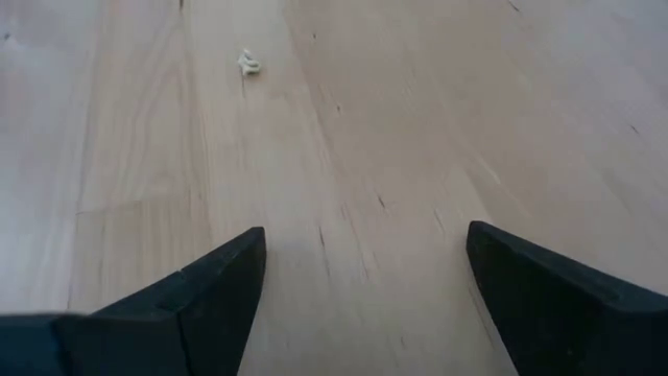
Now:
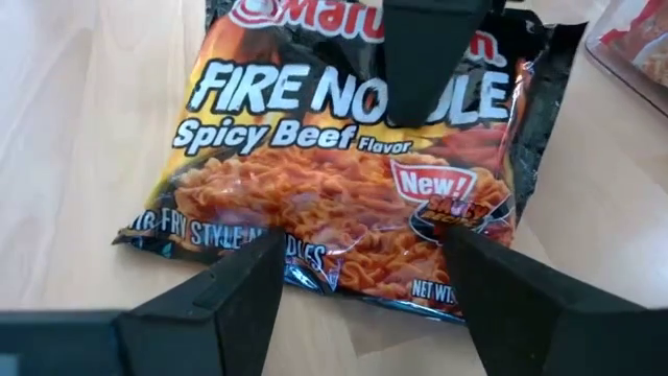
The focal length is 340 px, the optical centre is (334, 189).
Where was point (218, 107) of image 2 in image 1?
out of view
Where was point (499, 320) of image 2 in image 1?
on the gripper
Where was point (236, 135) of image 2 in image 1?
out of view
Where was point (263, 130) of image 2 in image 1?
out of view
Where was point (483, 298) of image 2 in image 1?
on the gripper
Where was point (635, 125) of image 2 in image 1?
out of view
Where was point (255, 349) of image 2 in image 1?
on the gripper
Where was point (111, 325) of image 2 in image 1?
on the gripper
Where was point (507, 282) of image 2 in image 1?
on the gripper
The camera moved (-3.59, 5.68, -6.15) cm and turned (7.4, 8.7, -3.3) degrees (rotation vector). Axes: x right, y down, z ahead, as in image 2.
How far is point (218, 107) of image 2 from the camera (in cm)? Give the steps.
Same point in image 1: out of view, so can't triangulate
Estimated depth ~ 11.1 cm
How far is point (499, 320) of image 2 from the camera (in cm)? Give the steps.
Same point in image 1: it moves with the camera, so can't triangulate
Estimated depth ~ 8.0 cm
